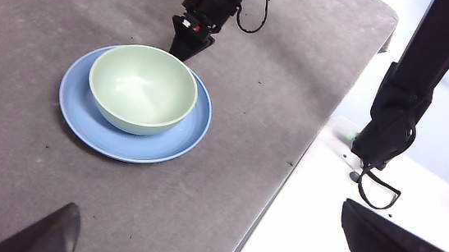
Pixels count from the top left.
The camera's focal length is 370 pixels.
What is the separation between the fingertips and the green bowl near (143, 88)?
approx. 43.7 centimeters
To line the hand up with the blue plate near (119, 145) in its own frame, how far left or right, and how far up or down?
left 12.1 centimeters, down 12.6 centimeters
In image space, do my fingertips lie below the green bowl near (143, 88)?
yes
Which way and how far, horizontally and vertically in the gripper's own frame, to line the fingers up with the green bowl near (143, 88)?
left 10.1 centimeters, down 7.2 centimeters
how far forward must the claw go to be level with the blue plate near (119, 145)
approx. 33.5 centimeters
